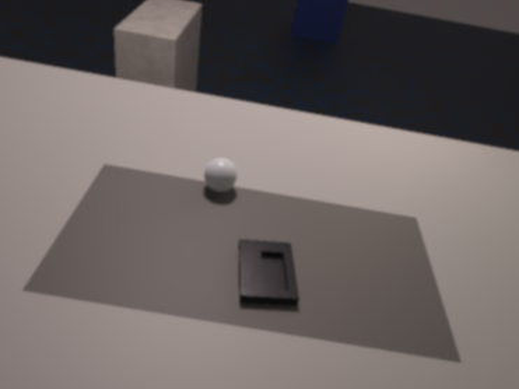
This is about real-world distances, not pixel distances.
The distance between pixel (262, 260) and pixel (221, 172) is 5.9 inches.
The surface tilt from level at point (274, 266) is 1 degree.
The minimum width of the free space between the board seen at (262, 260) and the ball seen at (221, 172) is 4.0 inches.
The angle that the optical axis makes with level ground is 38 degrees.
